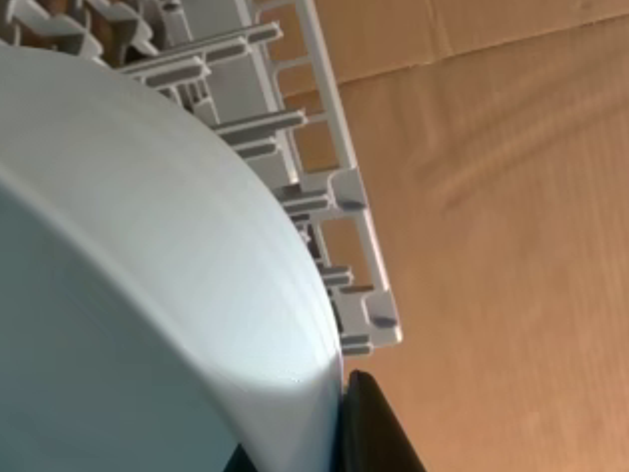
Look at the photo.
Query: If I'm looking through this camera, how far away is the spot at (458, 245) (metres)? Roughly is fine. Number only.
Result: 0.51
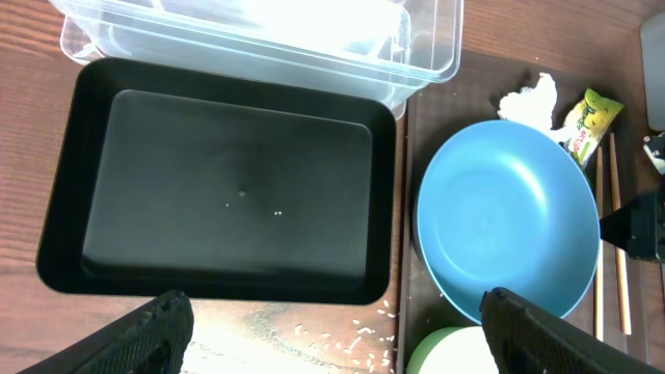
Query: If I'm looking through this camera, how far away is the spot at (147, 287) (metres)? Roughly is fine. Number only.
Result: 0.28
